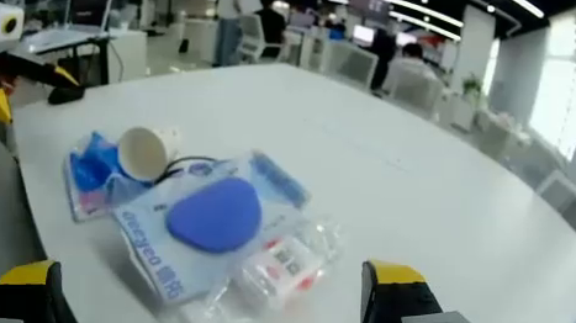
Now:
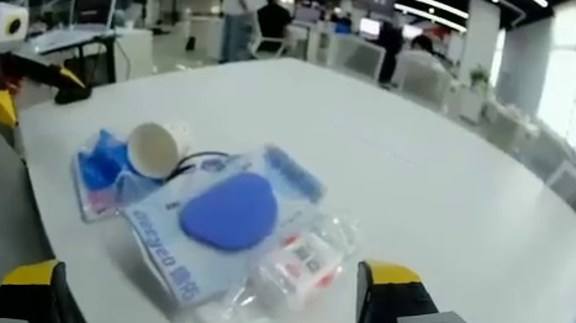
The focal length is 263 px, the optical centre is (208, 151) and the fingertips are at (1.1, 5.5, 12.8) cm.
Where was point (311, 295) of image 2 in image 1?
[291, 297]
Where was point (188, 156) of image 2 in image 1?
[176, 160]
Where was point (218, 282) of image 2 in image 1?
[202, 282]
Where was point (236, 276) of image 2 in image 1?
[218, 277]
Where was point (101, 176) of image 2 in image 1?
[92, 178]
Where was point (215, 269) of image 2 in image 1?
[199, 269]
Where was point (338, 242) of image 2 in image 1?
[319, 246]
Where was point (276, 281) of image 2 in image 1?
[257, 283]
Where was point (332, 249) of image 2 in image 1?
[312, 253]
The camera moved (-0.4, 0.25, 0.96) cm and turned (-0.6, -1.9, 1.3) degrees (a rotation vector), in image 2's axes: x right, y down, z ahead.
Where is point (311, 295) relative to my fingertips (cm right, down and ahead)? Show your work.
In image 1: (291, 297)
Lens distortion: too large to triangulate
Estimated depth ≈ 16.9 cm
Right of the camera ≈ 7.9 cm
Down from the camera ≈ 11.1 cm
From the fingertips = (right, down, depth) - fingertips = (7.9, 11.1, 16.9) - (1.1, 5.5, 12.8) = (6.8, 5.6, 4.1) cm
Between the fingers? no
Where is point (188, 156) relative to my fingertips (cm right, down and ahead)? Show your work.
In image 1: (176, 160)
Lens distortion: small
With the camera's turn undone = (176, 160) rotated by (0.6, 1.9, -1.3) degrees = (185, 158)
Parallax in x = 185 - 188 = -3 px, too small to triangulate
Estimated depth ≈ 35.0 cm
Right of the camera = (x - centre x) × depth / focal length = (188 - 208) × 35.0 / 263 = -2.7 cm
Down from the camera = (y - centre y) × depth / focal length = (156 - 151) × 35.0 / 263 = 0.7 cm
From the fingertips = (right, down, depth) - fingertips = (-2.7, 0.7, 35.0) - (1.1, 5.5, 12.8) = (-3.8, -4.8, 22.2) cm
Between the fingers? no
